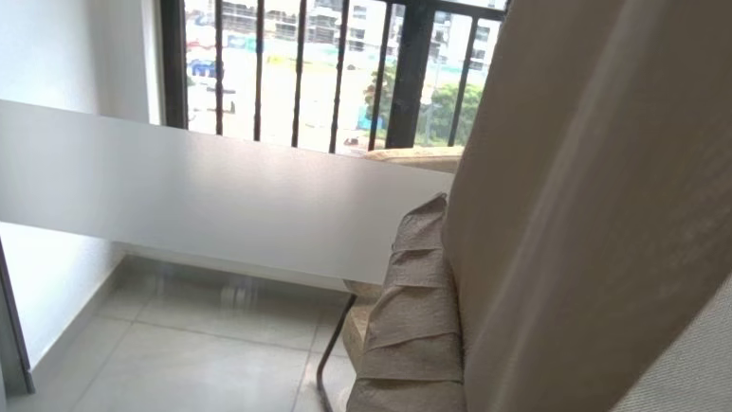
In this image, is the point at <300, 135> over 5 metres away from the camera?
No

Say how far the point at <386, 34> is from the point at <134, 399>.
It's about 1.28 metres.

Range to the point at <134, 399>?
The point at <134, 399> sits about 1.73 metres away.

